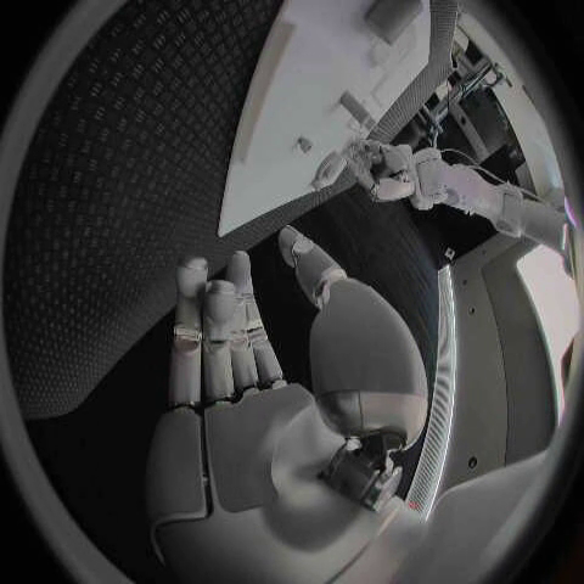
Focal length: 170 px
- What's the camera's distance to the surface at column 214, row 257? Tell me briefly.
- The z-distance from the camera to the surface at column 214, row 257 is 0.267 meters.
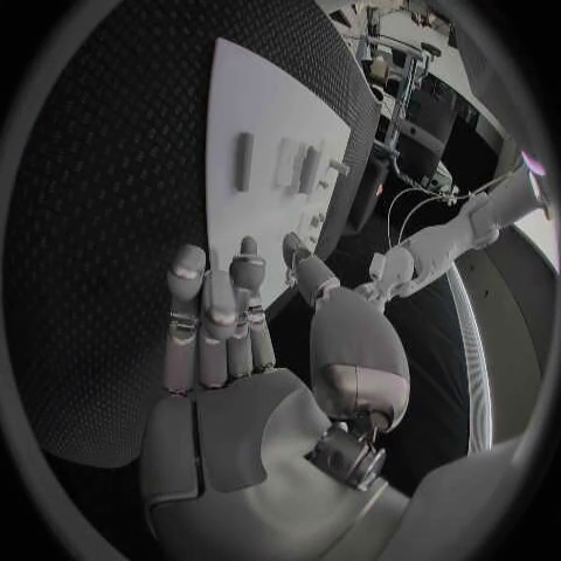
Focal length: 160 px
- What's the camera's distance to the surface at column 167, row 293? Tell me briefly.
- The z-distance from the camera to the surface at column 167, row 293 is 0.159 meters.
